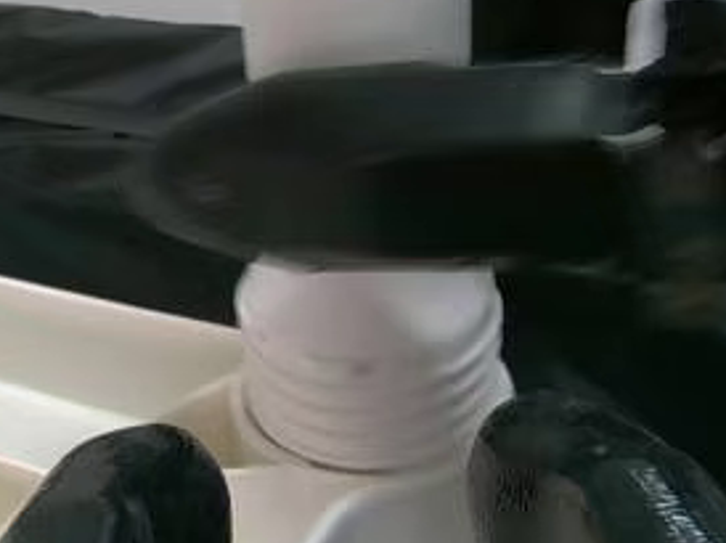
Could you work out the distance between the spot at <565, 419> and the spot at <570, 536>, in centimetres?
approx 1.3 centimetres
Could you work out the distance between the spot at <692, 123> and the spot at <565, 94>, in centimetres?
approx 1.9 centimetres
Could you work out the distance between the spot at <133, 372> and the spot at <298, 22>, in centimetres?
approx 11.2 centimetres
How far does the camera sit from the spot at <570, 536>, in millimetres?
I'd estimate 80 millimetres.
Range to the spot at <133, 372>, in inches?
Its depth is about 9.8 inches.
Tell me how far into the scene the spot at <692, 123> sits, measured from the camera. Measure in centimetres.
Estimated at 15.0 centimetres.
